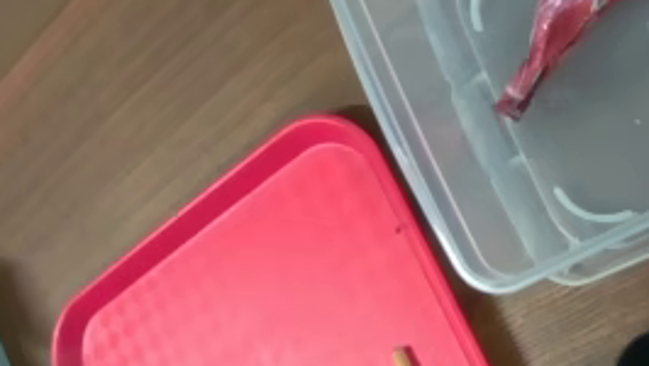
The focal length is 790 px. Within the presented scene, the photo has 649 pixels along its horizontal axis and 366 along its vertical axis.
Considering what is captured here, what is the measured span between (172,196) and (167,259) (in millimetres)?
41

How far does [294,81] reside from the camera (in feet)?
1.554

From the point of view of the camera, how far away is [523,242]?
0.346m

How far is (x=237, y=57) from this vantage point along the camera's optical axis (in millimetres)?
499

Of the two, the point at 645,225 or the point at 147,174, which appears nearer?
the point at 645,225

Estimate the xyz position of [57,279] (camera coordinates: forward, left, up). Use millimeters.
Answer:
(588, 191, -71)

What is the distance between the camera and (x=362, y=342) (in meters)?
0.431

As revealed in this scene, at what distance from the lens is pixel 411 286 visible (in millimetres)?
416

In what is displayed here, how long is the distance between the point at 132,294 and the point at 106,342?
4.3 cm

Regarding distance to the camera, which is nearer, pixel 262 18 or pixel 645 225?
pixel 645 225

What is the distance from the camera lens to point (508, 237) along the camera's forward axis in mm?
326

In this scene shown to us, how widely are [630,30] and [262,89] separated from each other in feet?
0.717

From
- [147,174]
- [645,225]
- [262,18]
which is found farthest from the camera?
[147,174]

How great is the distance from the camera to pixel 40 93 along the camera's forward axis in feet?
1.991

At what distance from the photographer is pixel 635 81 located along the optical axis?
1.167 ft

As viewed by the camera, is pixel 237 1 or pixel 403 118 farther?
pixel 237 1

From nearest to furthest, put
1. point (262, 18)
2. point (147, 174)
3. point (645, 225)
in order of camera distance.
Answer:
point (645, 225) → point (262, 18) → point (147, 174)

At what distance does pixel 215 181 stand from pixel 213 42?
0.091 metres

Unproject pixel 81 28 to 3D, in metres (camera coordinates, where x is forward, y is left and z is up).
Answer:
(0.583, 0.166, 0.106)

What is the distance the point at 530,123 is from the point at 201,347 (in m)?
0.251

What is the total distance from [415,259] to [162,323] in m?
0.193

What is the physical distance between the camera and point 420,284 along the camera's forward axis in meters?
0.413

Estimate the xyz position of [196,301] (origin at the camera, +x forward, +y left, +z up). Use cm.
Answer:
(50.5, 7.9, -7.6)
